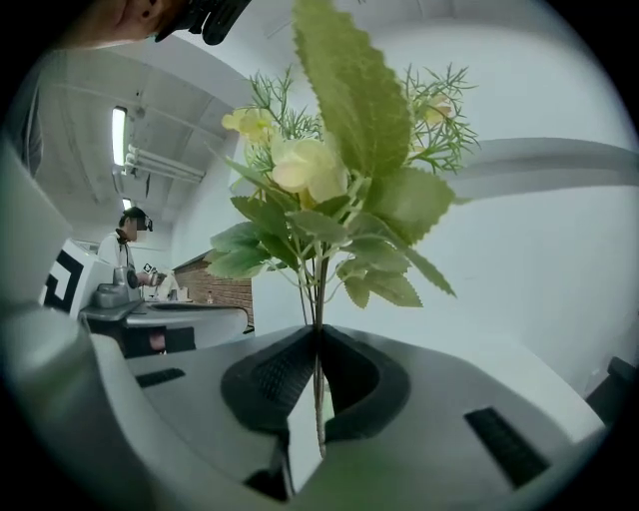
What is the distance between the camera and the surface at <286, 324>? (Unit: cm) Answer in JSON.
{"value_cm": 61.2}

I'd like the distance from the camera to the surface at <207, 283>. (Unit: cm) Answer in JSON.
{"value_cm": 161.3}

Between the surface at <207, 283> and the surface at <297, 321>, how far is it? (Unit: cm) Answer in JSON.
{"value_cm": 168.1}

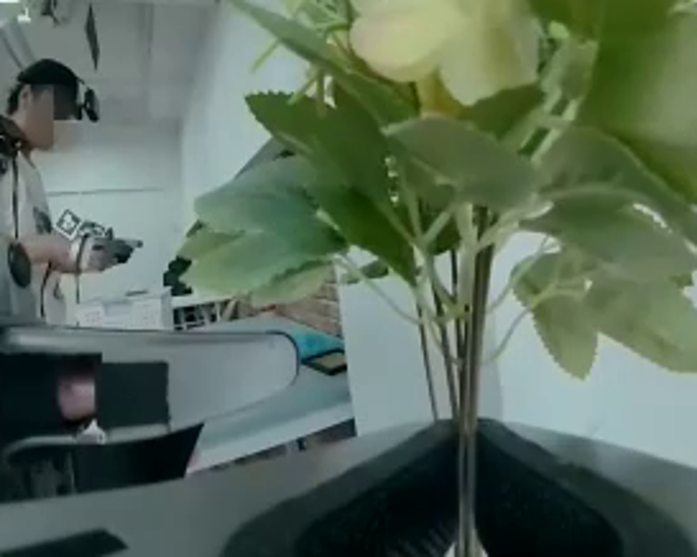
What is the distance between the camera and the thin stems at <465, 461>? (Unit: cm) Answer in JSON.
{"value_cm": 9.8}

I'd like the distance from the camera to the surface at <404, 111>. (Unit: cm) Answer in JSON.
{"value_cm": 9.1}

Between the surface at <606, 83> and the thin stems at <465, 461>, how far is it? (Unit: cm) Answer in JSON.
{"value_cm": 10.3}

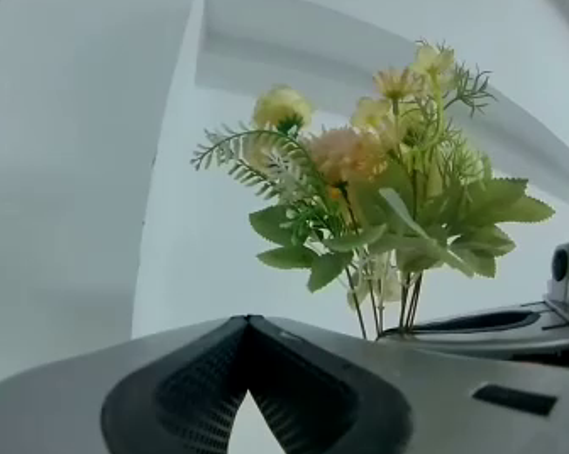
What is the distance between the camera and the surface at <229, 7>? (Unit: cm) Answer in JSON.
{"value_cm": 40.7}

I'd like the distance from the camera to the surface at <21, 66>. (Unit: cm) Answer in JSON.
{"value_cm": 21.5}

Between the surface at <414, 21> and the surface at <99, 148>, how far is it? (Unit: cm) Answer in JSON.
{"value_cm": 65.7}

